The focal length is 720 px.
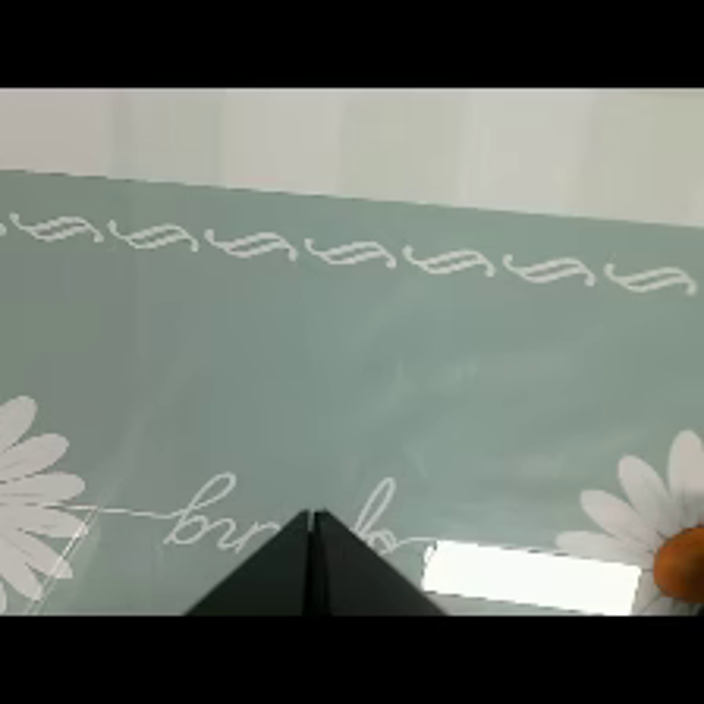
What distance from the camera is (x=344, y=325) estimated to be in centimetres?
28.0

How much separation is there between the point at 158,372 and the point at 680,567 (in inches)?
8.92

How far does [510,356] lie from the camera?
28.0 centimetres

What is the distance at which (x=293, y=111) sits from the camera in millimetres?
252

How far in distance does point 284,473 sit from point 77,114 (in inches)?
6.27

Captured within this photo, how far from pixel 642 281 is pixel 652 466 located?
0.077 metres

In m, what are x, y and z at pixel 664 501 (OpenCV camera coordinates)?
(0.147, 0.045, 0.295)

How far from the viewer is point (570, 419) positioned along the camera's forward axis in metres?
0.287

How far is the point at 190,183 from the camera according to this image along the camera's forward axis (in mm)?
263

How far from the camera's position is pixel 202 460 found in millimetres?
306

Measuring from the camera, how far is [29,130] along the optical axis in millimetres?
260

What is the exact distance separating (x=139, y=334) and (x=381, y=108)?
12.5 cm

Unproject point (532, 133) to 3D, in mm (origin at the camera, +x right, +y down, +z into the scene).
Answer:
(79, -89, 250)

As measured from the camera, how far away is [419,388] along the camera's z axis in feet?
0.941

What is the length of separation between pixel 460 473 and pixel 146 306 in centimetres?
14.4

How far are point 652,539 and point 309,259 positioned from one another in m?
0.183

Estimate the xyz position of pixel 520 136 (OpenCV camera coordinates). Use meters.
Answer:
(0.074, -0.088, 0.250)

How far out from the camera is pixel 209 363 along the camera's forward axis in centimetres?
28.9
